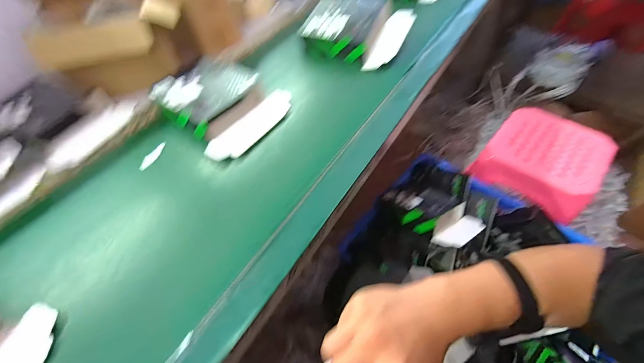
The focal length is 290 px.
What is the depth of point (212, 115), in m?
0.571
